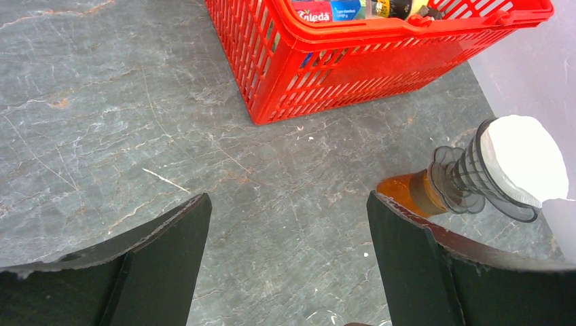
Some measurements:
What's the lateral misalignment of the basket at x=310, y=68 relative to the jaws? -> 0.022 m to the right
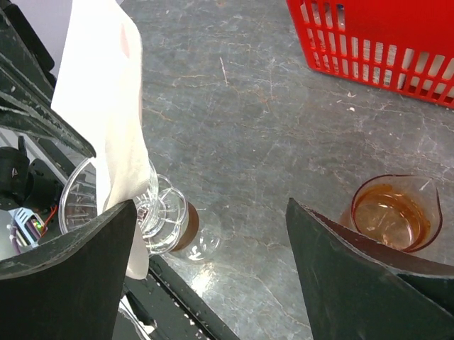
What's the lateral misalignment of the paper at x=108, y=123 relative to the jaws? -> 0.045 m to the left
